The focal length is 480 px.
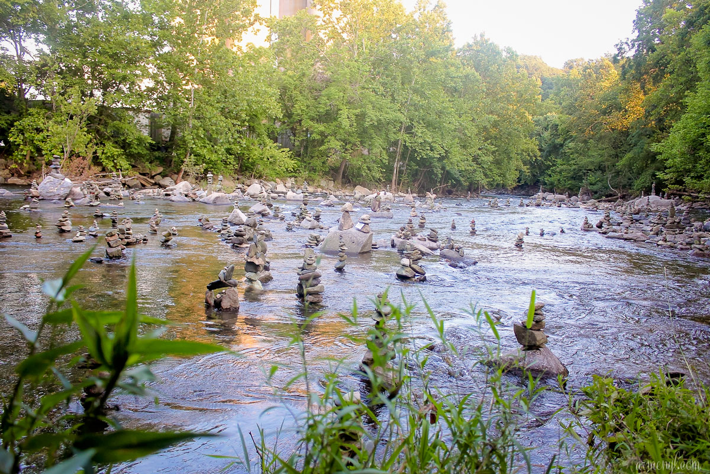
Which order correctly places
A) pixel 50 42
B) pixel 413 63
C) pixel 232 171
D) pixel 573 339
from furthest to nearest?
pixel 413 63
pixel 232 171
pixel 50 42
pixel 573 339

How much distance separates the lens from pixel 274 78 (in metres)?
25.1

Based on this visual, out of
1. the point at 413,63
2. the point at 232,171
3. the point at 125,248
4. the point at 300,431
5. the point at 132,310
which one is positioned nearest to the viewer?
the point at 132,310

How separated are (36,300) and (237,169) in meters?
20.0

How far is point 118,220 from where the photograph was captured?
30.9 feet

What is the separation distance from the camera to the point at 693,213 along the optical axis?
1834 cm

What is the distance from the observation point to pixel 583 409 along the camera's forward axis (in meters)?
2.83

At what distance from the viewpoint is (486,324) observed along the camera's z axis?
4812 millimetres

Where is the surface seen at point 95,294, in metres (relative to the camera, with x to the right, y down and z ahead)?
(-2.53, 0.56, 4.70)

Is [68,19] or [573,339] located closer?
[573,339]

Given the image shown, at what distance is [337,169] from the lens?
1109 inches

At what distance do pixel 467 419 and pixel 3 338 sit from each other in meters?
3.35

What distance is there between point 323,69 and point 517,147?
1482cm

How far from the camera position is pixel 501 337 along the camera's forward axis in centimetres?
414

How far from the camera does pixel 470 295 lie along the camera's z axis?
572 cm

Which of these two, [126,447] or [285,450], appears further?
[285,450]

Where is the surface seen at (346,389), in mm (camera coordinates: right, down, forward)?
(-54, 966, 3062)

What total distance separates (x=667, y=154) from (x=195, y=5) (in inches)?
766

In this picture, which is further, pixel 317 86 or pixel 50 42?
pixel 317 86

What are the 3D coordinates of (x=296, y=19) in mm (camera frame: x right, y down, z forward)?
(-3132, -11568, 25703)

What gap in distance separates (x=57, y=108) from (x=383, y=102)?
15.4 meters

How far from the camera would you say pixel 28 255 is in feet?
21.1

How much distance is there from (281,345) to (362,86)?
24791 millimetres
